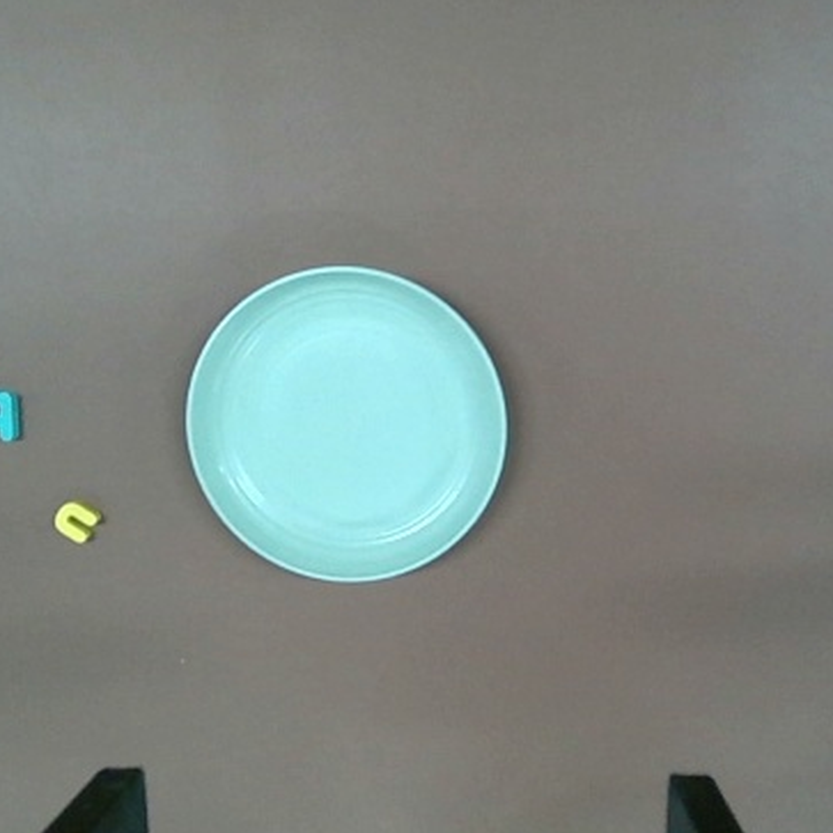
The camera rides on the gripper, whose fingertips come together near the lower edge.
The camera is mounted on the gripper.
How far laterally do the gripper fingers have to travel to be aligned with the blue plate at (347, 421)? (in m) Digits only. Use signs: + is right.
-0.066
What forward distance along the tool axis separates the fingertips from the blue plate? (in m) Digits only.
0.415
Up or down relative to the camera picture to get the arm pointing at the blue plate?
up
